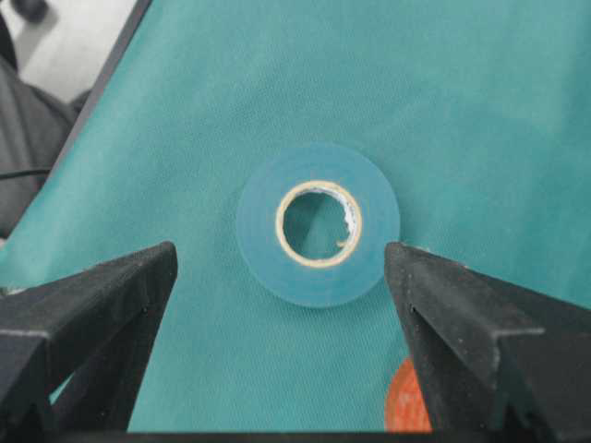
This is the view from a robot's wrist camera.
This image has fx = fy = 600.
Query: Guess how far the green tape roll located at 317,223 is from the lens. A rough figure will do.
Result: 26 centimetres.
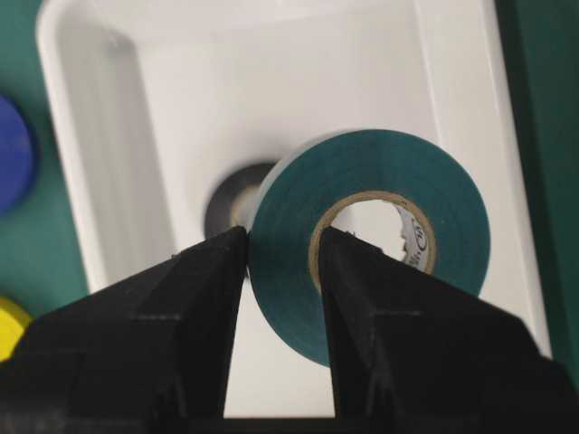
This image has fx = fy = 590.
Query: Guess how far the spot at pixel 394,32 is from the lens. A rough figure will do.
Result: 33 centimetres.
